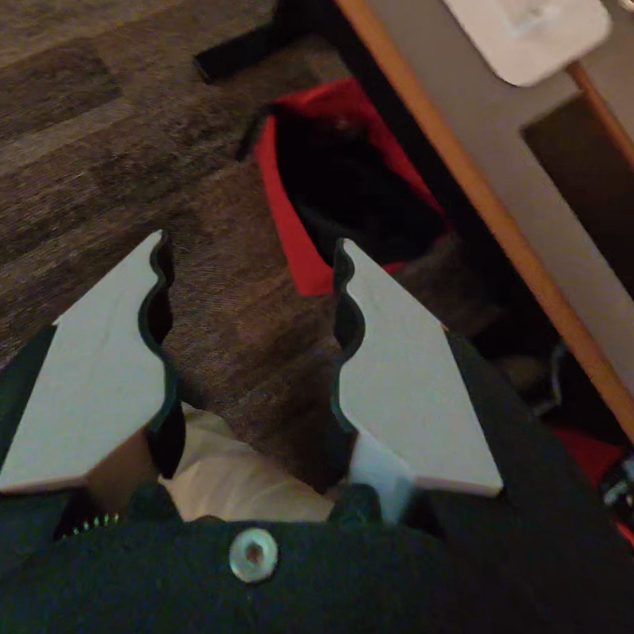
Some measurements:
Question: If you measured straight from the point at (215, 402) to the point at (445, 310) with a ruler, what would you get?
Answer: about 0.685 m

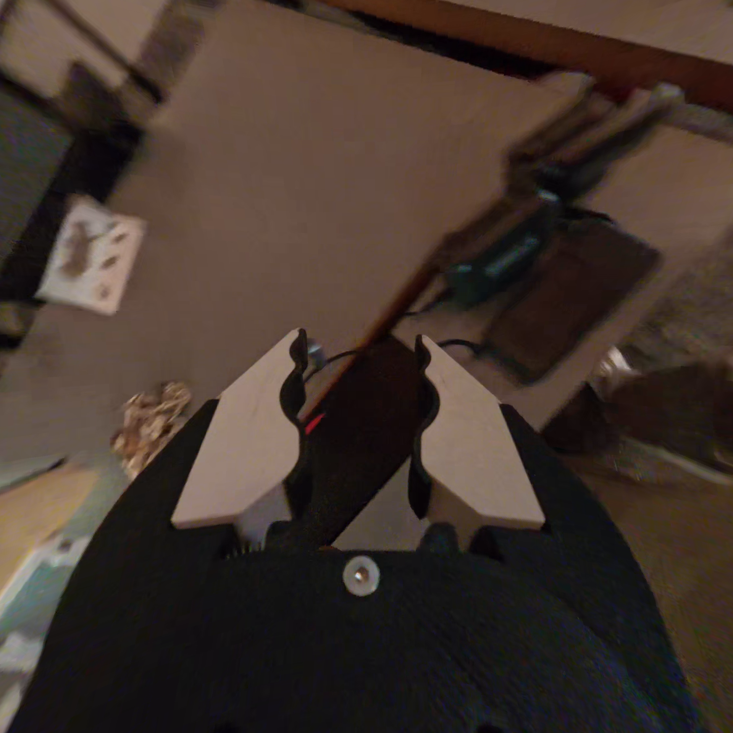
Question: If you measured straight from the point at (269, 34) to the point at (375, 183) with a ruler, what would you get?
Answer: about 0.344 m

